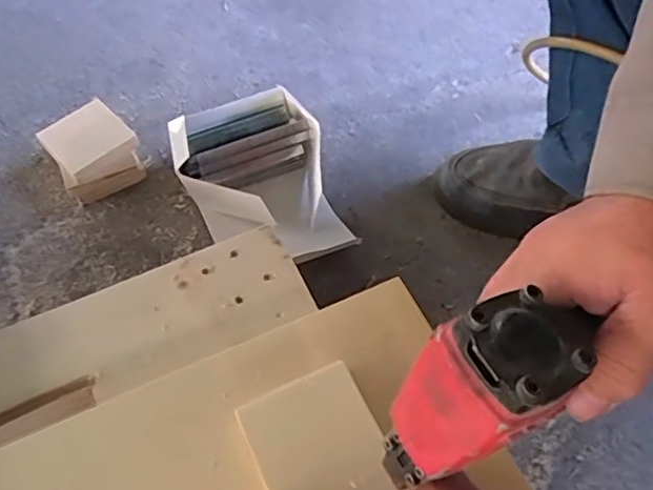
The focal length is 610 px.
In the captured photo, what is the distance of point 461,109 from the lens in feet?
2.308

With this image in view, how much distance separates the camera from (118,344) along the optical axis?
1.392 ft

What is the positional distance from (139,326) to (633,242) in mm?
320

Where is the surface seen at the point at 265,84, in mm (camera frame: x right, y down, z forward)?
(-72, -190, 725)

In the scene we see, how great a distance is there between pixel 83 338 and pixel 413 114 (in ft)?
1.443

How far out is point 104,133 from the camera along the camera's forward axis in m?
0.613

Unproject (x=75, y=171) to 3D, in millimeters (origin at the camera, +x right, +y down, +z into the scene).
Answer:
(-241, -70, 584)

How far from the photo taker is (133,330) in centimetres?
42.9

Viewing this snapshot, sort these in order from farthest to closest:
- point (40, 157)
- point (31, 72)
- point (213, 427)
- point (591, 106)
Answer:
point (31, 72) → point (40, 157) → point (591, 106) → point (213, 427)

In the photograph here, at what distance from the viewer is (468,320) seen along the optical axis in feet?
0.766

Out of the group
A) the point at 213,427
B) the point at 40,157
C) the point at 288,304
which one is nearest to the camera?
the point at 213,427

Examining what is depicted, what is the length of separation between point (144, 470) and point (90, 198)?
33.5cm

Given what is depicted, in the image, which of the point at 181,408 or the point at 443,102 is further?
the point at 443,102

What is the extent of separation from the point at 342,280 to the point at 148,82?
34.8cm

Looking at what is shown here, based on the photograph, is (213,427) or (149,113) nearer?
(213,427)

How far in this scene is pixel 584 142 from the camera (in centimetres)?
53.3

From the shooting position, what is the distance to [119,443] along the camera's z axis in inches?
14.80

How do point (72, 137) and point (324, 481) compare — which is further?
point (72, 137)

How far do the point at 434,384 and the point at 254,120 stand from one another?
0.424 metres

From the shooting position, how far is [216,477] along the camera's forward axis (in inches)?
14.66

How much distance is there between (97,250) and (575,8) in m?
0.476

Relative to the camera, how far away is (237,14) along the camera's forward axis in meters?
0.786

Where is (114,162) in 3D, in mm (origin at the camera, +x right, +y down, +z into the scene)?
(-211, -82, 606)
